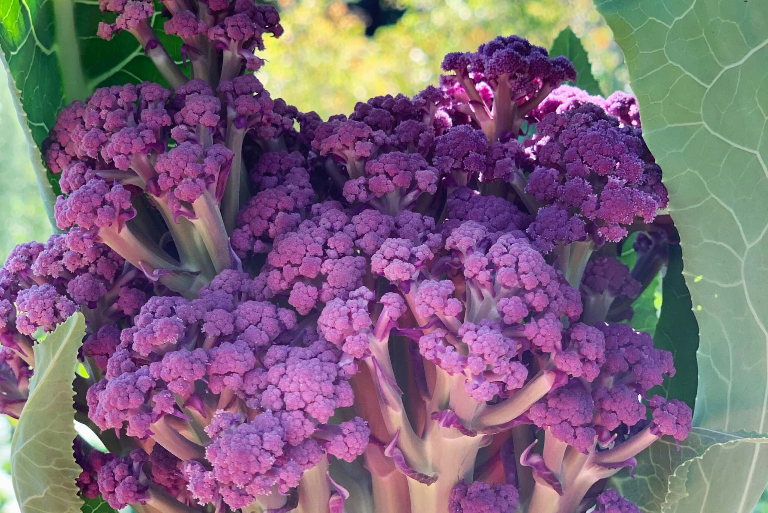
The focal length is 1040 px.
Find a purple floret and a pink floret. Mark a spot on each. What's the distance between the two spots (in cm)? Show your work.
Purple floret: at (591, 175), depth ~ 27.7 cm
Pink floret: at (94, 206), depth ~ 26.6 cm
Difference in the image plane ~ 12.9 cm
Depth difference = 27.7 - 26.6 = 1.1 cm
Distance = sqrt(difference in the image plane**2 + depth difference**2) = sqrt(12.9**2 + 1.1**2) = 12.9 cm
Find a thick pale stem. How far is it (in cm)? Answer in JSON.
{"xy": [393, 401], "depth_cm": 26.1}
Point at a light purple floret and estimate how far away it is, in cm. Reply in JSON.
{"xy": [567, 415], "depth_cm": 25.8}
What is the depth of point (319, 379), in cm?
24.8
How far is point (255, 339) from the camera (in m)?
0.258
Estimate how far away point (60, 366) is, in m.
0.261
